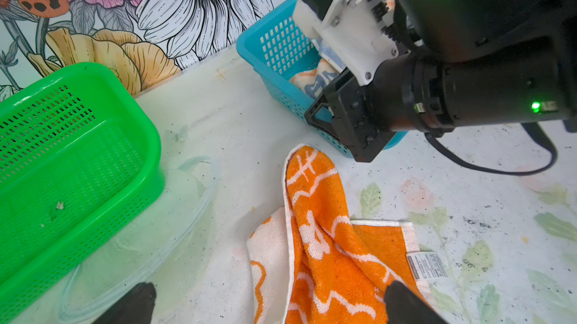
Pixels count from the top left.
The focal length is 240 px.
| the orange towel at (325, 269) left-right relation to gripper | Right |
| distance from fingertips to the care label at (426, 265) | 28.6cm |
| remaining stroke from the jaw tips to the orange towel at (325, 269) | 11.3cm |
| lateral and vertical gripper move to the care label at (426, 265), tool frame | Right by 19.4cm, down by 15.1cm |
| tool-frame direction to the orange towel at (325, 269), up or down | Down |
